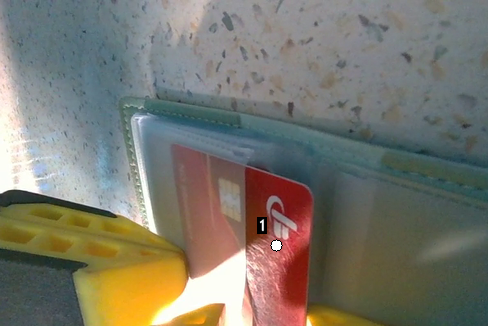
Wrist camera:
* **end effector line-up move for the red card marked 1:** 0 centimetres right / 3 centimetres up
